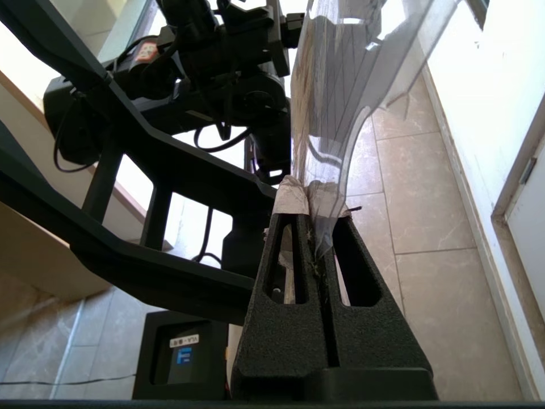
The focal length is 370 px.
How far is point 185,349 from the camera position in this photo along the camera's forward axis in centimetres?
48.2

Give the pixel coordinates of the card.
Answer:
[344, 85]

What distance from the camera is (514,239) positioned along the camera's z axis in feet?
3.723

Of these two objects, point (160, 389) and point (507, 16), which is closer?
point (160, 389)

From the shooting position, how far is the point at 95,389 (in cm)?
138.7

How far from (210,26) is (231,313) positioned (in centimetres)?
36.6

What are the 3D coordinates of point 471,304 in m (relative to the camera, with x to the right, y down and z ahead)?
(0.684, 0.344, 1.259)

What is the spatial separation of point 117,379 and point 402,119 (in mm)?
1687

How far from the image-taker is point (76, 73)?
189mm

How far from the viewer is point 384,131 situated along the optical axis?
1.817 meters

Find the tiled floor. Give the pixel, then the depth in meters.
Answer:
(422, 226), 1.473 meters

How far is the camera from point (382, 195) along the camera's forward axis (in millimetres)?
1612

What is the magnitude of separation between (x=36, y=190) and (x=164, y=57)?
0.384 m

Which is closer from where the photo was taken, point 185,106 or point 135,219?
point 185,106

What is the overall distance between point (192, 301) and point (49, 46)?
5.68 inches

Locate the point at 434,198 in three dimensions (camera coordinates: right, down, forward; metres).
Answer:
(0.671, -0.024, 1.531)

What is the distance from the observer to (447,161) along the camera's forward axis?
1.619 metres

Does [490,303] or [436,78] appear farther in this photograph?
[436,78]

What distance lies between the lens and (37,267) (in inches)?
54.32
